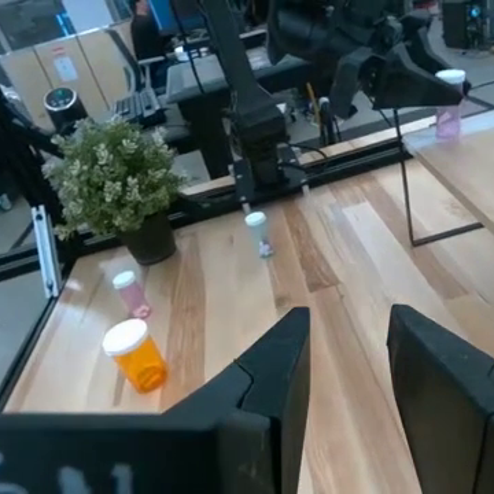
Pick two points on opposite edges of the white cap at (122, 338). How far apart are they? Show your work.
True size: about 4.5 cm
Opposite edges: (104, 348), (146, 326)
Size in pixels = sqrt((146 - 104)^2 + (348 - 326)^2) = 47 px
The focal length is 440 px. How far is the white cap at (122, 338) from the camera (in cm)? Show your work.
Distance = focal length * true size / size in pixels = 440 * 4.5 / 47 = 42.1 cm
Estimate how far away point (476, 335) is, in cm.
42.2
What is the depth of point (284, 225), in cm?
69.6
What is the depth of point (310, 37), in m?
0.429
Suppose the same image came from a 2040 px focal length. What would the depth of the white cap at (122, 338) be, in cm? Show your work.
Distance = focal length * true size / size in pixels = 2040 * 4.5 / 47 = 195.3 cm
